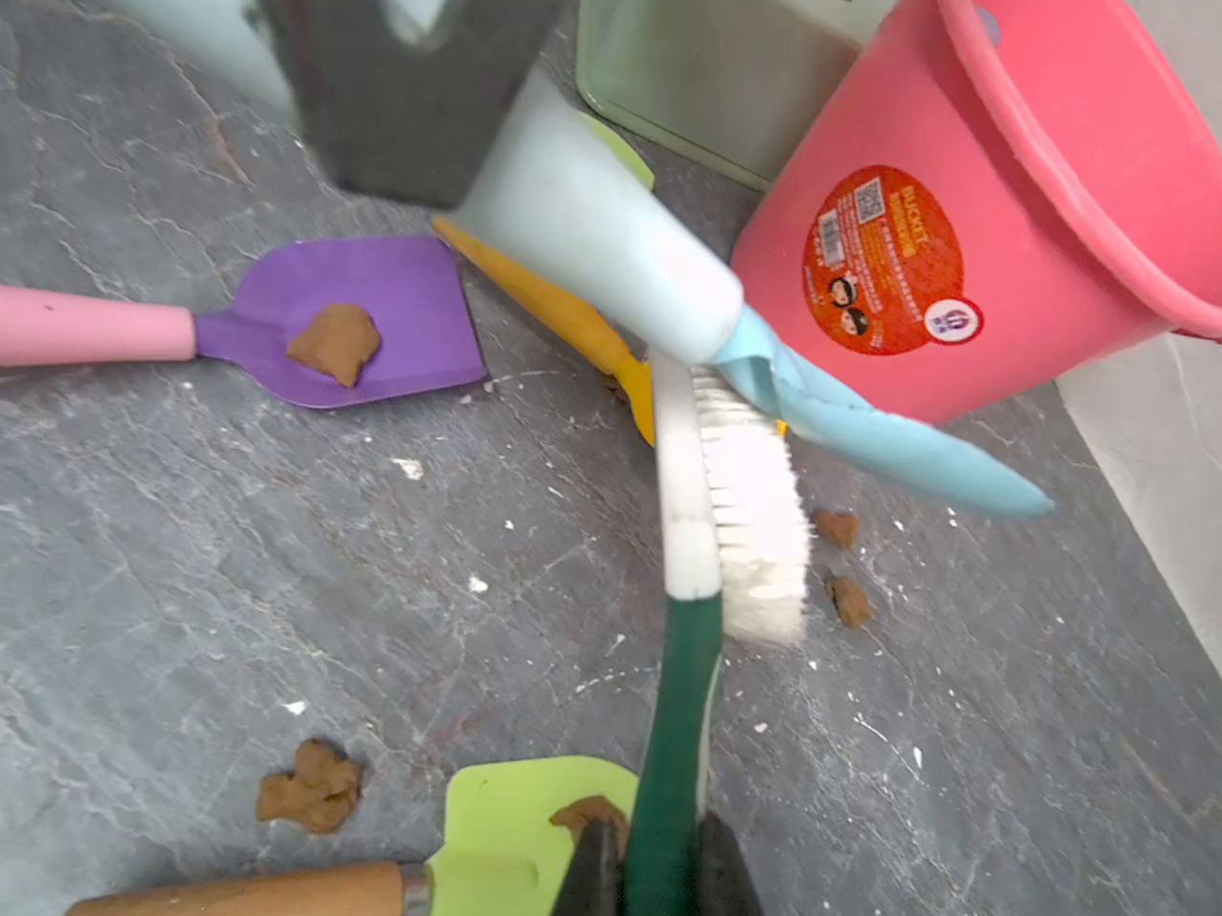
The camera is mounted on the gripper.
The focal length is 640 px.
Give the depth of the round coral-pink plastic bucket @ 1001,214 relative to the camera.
approx. 23.7 cm
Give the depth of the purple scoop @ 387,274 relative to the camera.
approx. 26.7 cm
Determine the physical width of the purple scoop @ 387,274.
approx. 6.5 cm
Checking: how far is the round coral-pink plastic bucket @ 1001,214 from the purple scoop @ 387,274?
approx. 24.3 cm
